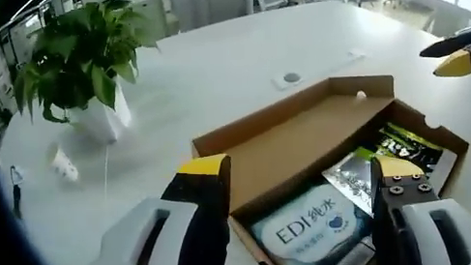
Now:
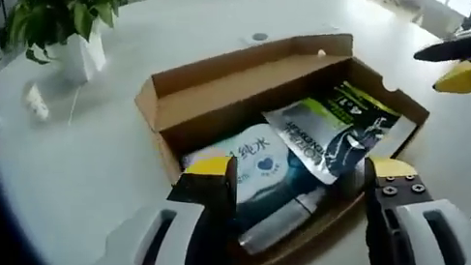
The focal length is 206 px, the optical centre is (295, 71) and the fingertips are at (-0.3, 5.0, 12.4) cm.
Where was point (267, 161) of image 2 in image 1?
[337, 219]
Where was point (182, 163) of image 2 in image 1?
[252, 233]
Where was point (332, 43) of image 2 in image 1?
[372, 84]
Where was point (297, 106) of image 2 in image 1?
[351, 159]
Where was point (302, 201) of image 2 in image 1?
[366, 242]
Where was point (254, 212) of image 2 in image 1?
[329, 263]
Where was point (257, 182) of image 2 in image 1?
[331, 239]
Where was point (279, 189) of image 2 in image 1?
[350, 240]
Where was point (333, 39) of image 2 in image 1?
[372, 80]
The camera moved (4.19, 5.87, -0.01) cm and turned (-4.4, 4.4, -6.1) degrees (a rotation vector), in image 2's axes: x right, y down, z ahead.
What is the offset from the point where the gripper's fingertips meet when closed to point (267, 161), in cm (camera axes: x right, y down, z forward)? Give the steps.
Match in image 1: (337, 219)
Lens distortion: too large to triangulate
Depth ≈ 19.0 cm
Right of the camera ≈ -2.8 cm
Down from the camera ≈ 8.9 cm
From the fingertips = (right, down, depth) - fingertips = (-2.8, 8.9, 19.0) - (-0.3, 5.0, 12.4) = (-2.5, 3.9, 6.6) cm
Would closing now pinch that exact spot? no
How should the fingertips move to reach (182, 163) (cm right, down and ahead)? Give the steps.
Match in image 1: (252, 233)
Lens distortion: too large to triangulate
Depth ≈ 17.8 cm
Right of the camera ≈ -12.0 cm
Down from the camera ≈ 9.8 cm
From the fingertips = (right, down, depth) - fingertips = (-12.0, 9.8, 17.8) - (-0.3, 5.0, 12.4) = (-11.7, 4.8, 5.4) cm
Would closing now pinch that exact spot? no
